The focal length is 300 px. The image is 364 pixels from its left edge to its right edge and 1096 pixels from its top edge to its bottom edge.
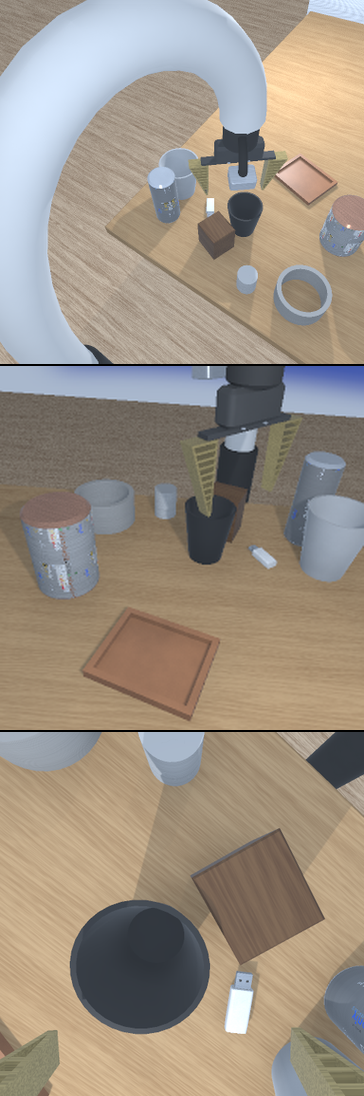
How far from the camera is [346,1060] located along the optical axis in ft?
0.343

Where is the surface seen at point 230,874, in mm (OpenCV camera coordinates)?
(24, -20, 149)

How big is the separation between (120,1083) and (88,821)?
8.08 inches

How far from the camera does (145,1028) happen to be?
0.152 m

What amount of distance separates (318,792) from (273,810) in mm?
35

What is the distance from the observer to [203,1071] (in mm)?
242

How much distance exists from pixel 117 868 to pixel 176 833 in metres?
0.050

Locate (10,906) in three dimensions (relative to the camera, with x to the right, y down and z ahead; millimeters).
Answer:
(-125, -6, 225)

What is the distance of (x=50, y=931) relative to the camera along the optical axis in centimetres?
22.7

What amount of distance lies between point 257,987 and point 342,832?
131 mm

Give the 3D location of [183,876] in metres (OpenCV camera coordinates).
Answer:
(0.002, -0.028, 0.219)

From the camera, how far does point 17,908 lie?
0.737ft

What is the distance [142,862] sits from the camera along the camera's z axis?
0.716ft

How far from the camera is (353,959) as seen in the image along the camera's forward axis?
22.6 centimetres

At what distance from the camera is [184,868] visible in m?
0.218

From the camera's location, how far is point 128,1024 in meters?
0.154
